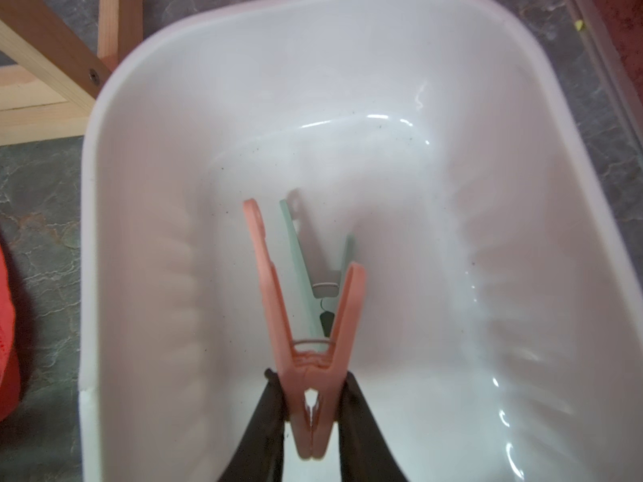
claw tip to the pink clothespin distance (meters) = 0.017
